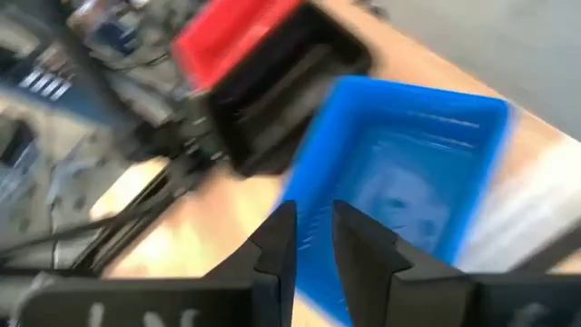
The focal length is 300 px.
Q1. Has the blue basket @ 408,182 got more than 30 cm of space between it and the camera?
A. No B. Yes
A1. A

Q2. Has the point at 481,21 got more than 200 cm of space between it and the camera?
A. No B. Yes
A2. A

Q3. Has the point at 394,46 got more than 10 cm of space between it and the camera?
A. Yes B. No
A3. A

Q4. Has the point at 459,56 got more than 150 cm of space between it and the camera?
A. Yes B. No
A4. B

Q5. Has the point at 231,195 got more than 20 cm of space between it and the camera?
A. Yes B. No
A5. A

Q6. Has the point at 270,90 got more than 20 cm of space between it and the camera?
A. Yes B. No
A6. A

